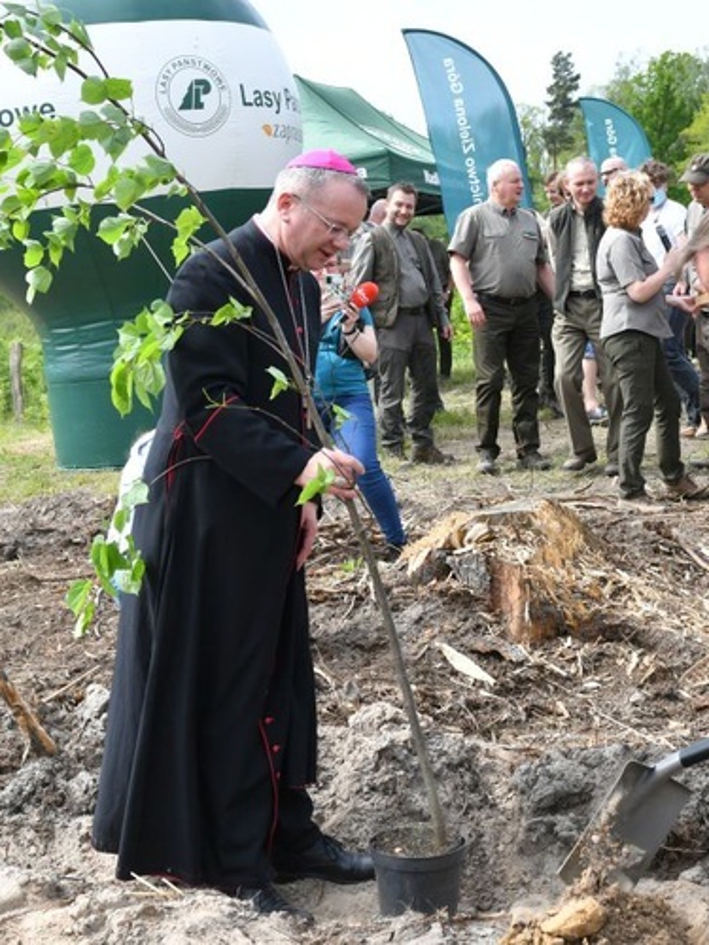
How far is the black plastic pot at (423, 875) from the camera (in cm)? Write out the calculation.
Edges: (420, 822), (420, 913)
True span ~ 24.0 cm
Span in pixels = 913 - 822 = 91 px
Focal length ~ 1310 px
Depth = focal length * true span / span in pixels = 1310 * 24.0 / 91 = 345.5 cm
